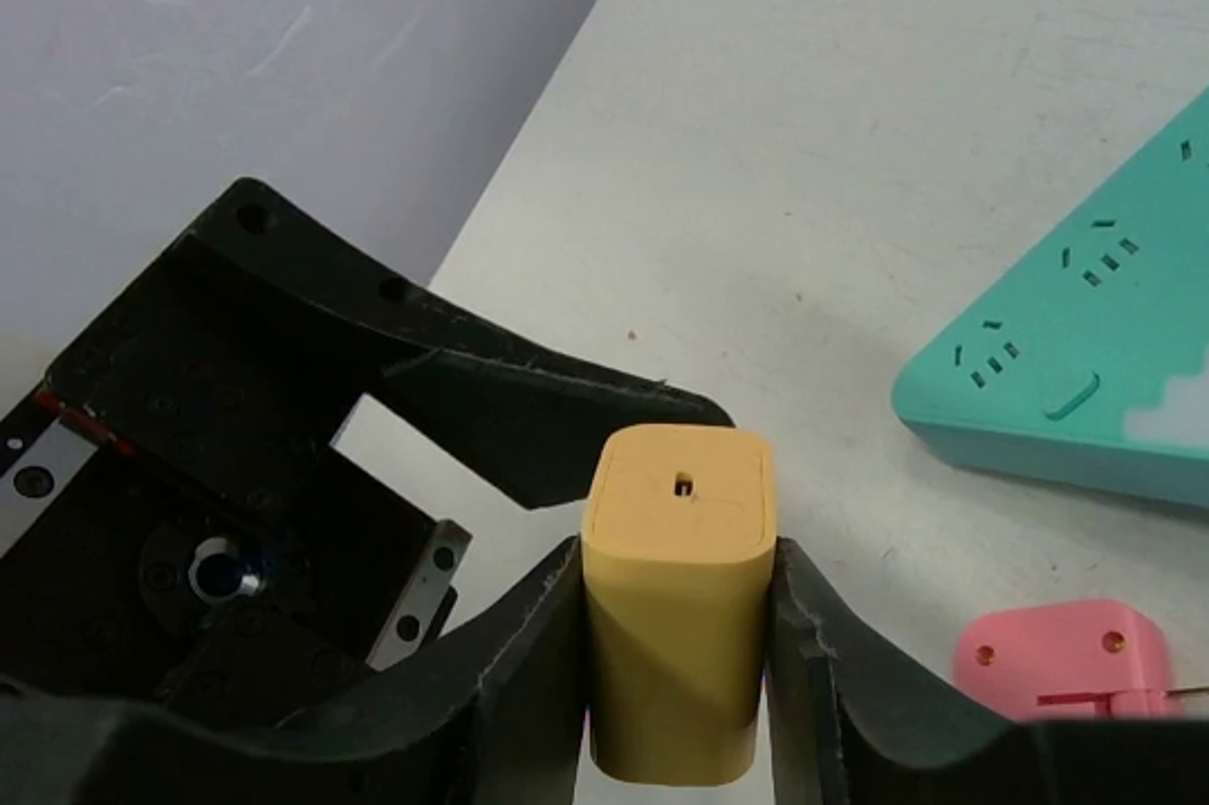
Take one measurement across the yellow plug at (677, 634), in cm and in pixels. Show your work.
Actual span ≈ 5.8 cm
Edge pixels: (677, 424), (677, 785)
Span in pixels = 785 − 424 = 361 px
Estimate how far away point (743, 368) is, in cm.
38.4
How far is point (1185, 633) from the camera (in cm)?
23.3
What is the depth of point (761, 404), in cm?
36.9
